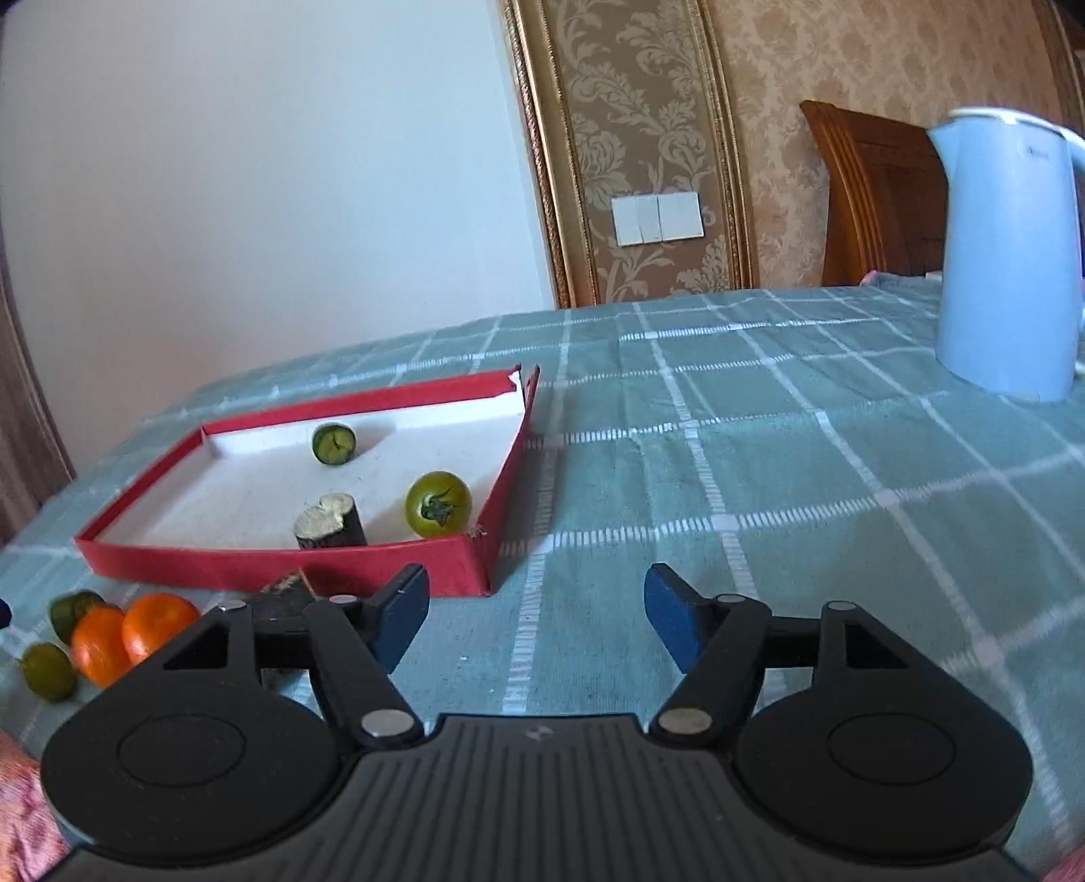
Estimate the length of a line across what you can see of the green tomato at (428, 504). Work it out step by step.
Real span ≈ 3.2 cm
Endpoints: (405, 508), (471, 499)
Span in the image = √((471 − 405)² + (508 − 499)²) = 67 px
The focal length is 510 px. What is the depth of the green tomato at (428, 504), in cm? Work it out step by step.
Distance = focal length × real span ÷ span in the image = 510 × 3.2 ÷ 67 = 24.4 cm
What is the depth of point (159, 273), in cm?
74.6
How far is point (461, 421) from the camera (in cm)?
36.6
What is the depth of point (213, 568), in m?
0.216
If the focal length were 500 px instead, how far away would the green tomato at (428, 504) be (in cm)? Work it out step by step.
Distance = focal length × real span ÷ span in the image = 500 × 3.2 ÷ 67 = 23.9 cm
